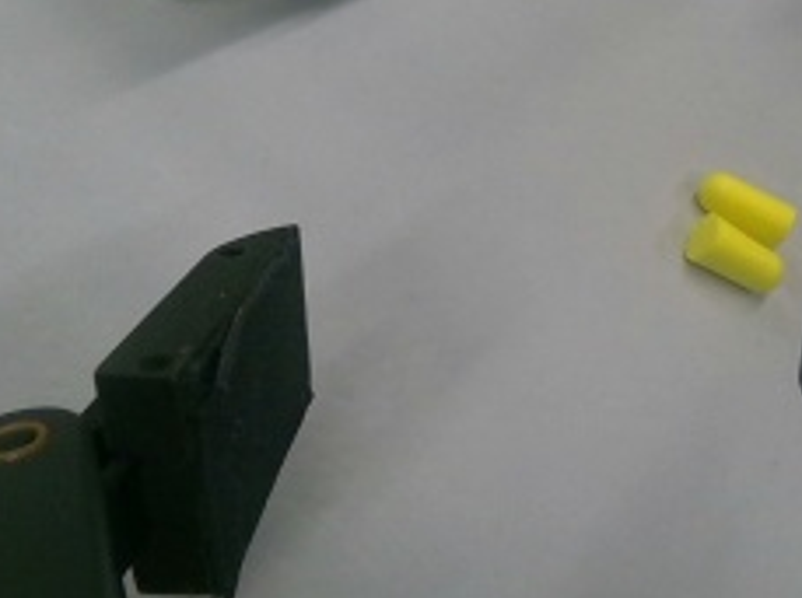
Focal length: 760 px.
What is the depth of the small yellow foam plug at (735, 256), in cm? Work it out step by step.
True size ~ 2.4 cm
Opposite edges: (696, 233), (777, 282)
Size in pixels = sqrt((777 - 696)**2 + (282 - 233)**2) = 95 px
Distance from the camera = focal length * true size / size in pixels = 760 * 2.4 / 95 = 19.2 cm
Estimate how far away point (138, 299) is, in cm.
13.2
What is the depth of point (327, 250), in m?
0.151
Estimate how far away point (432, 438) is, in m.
0.143
